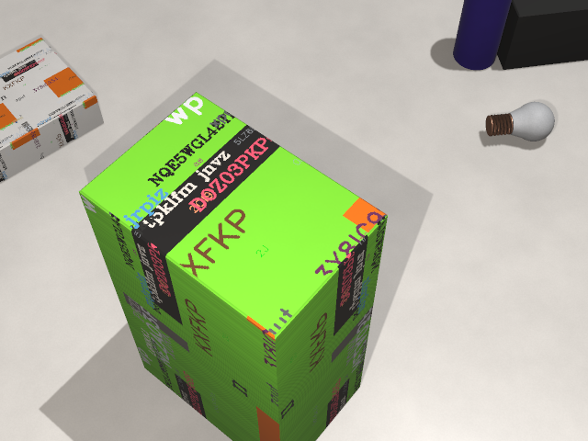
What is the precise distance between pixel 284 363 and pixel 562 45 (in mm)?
360

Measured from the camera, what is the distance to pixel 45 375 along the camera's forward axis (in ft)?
1.490

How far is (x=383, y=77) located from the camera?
574mm

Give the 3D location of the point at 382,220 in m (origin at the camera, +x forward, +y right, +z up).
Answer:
(0.310, 0.033, 0.000)

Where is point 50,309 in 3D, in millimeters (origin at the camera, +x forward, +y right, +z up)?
(476, -139, -51)

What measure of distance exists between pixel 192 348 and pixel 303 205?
0.092m

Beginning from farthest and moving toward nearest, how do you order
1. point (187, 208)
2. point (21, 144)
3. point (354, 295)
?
point (21, 144), point (354, 295), point (187, 208)

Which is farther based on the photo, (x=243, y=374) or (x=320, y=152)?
(x=320, y=152)

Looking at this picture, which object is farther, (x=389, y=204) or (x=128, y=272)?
(x=389, y=204)

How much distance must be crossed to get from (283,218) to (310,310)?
1.43 inches

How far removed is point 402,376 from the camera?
453 mm

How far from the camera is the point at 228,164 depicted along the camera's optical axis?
1.062ft

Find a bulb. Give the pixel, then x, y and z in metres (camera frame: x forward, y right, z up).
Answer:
(523, 122), at (0.526, 0.144, 0.062)

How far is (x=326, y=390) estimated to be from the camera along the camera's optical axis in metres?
0.389

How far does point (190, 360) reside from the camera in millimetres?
378

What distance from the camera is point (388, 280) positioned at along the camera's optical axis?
48.6 cm

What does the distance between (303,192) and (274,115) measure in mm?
248

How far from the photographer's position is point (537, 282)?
48.5 centimetres
